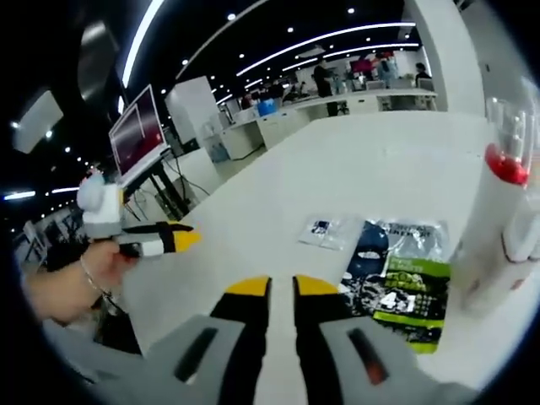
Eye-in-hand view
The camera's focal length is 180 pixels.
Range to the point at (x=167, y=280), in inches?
9.5in from the camera.
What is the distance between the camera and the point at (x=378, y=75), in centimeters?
Roughly 276.3cm.
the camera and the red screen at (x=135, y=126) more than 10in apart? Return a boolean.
true
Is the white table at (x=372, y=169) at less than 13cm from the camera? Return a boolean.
false
